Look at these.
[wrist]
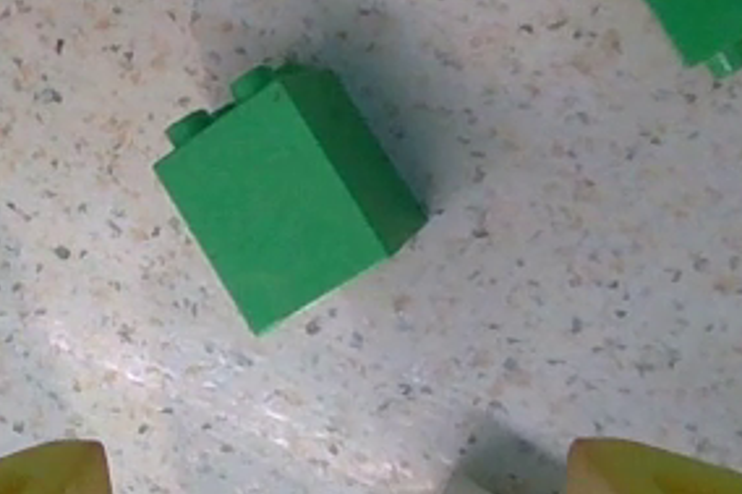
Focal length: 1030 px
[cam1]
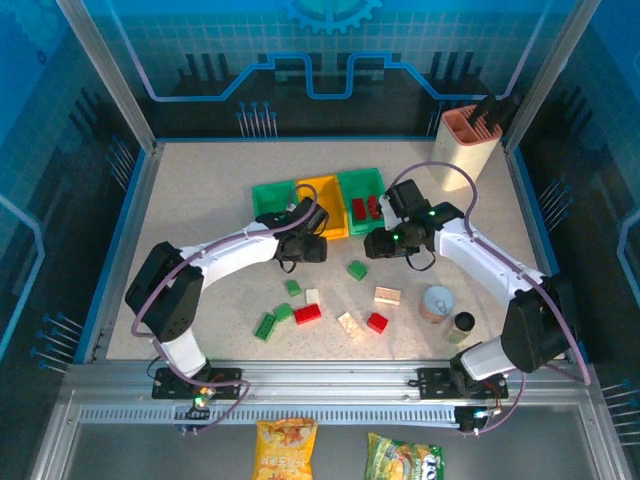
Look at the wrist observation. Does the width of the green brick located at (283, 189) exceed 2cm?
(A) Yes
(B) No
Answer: A
